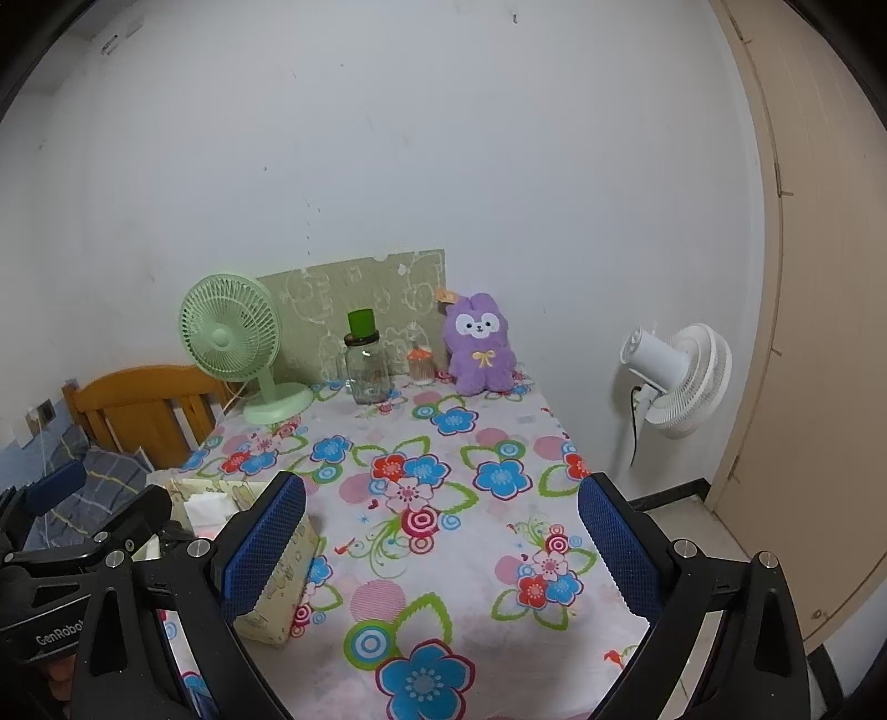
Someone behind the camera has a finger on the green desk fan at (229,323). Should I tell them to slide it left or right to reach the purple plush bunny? right
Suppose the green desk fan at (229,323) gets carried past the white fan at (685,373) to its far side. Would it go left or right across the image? right
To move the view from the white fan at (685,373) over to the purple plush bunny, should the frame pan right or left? left
